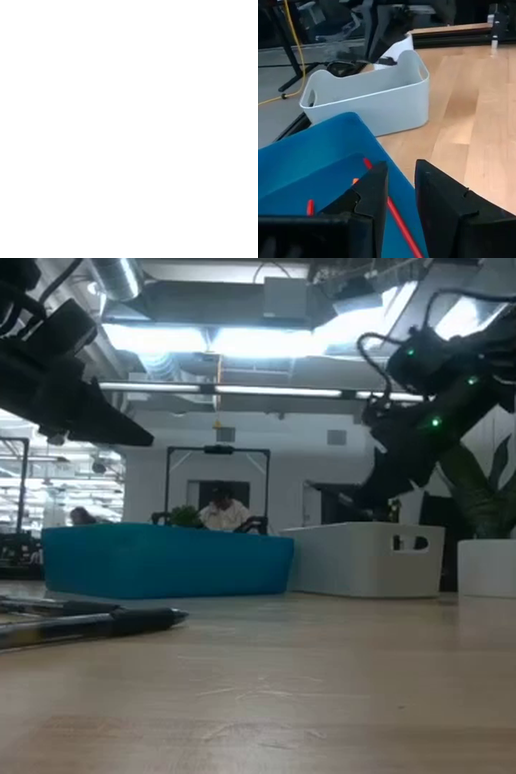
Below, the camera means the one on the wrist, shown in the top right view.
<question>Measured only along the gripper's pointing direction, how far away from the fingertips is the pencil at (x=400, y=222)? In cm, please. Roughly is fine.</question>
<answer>Around 10 cm to go.</answer>
